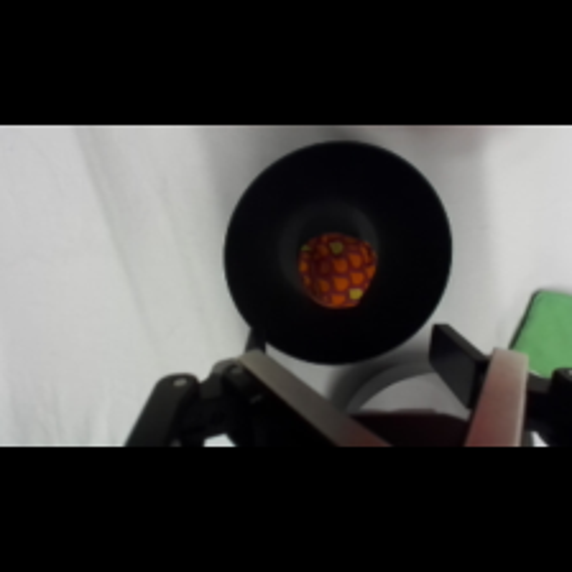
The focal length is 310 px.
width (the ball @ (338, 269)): 0.069 meters
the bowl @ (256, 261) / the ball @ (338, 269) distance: 0.075 meters
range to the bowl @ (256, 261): 0.279 meters
